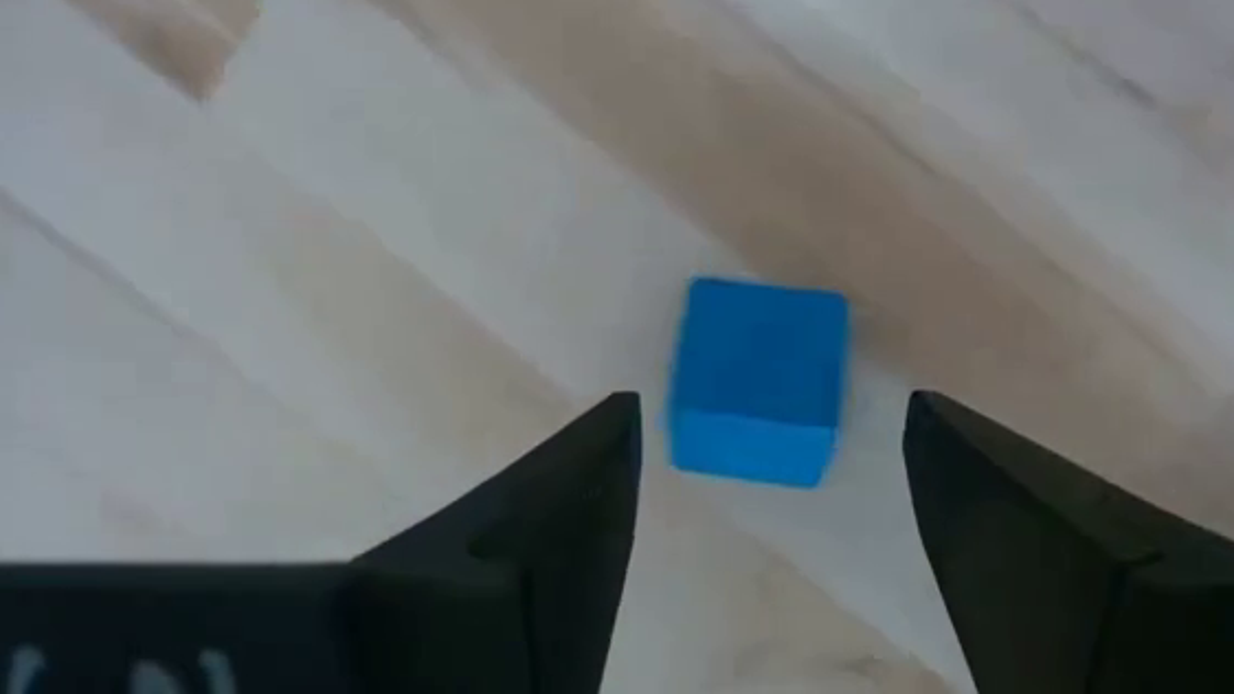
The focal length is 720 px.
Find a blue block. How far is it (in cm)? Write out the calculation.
Position in the image: (765, 332)
Endpoints: (746, 477), (770, 285)
Span in pixels = √((770 − 746)² + (477 − 285)²) = 193 px
Real span ≈ 3.7 cm
Distance = focal length × real span / span in pixels = 720 × 3.7 / 193 = 13.8 cm
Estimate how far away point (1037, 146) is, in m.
0.131
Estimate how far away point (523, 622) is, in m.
0.062
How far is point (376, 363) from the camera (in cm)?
15.6
